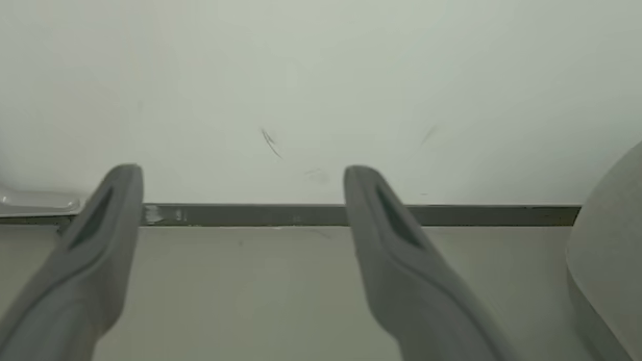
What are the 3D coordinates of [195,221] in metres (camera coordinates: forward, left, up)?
(0.933, 0.229, -0.075)

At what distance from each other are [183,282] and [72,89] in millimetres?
355

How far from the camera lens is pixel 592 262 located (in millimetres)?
728

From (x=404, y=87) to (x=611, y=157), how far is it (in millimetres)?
414

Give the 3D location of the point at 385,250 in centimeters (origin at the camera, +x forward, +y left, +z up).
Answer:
(8.5, -1.0, -1.1)

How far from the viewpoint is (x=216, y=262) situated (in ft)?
2.841

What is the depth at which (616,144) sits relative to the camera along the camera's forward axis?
0.957m

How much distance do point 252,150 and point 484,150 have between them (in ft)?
1.314

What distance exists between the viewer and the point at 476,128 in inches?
35.60

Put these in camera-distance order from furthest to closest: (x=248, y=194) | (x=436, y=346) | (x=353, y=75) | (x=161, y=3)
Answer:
(x=248, y=194) → (x=353, y=75) → (x=161, y=3) → (x=436, y=346)

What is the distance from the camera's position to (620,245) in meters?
0.673

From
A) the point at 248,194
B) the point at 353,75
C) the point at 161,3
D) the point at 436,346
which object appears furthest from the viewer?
the point at 248,194

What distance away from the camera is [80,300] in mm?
73

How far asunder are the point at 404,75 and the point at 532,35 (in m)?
0.200

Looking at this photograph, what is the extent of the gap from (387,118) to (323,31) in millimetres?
191

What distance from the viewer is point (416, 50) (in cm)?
80.3

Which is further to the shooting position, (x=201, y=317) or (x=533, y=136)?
(x=533, y=136)

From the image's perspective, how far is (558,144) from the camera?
3.098ft

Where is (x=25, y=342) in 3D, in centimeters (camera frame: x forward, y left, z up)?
(6.4, 3.8, -2.1)

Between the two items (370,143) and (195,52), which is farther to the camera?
(370,143)

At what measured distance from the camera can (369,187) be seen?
0.099m

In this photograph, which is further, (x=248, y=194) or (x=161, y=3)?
(x=248, y=194)

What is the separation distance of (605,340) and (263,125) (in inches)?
21.83
